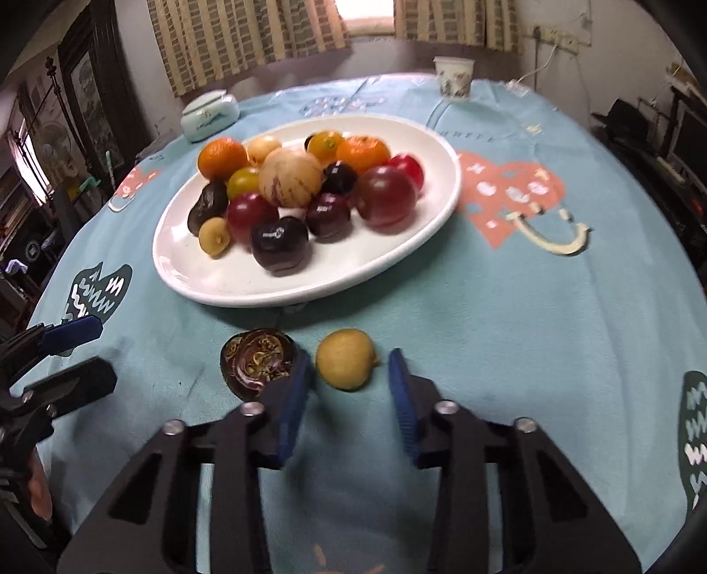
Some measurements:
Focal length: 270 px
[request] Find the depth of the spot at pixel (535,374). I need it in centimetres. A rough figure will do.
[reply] Around 11cm.
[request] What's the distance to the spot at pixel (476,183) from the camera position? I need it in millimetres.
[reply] About 205mm from the camera.
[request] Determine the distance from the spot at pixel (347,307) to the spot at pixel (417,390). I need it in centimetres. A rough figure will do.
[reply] The distance is about 7cm.
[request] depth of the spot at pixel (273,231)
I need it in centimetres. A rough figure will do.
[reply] Approximately 15cm.
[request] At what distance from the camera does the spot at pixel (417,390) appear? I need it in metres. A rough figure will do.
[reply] Maybe 0.09m.
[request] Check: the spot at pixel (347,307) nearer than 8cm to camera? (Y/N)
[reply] N
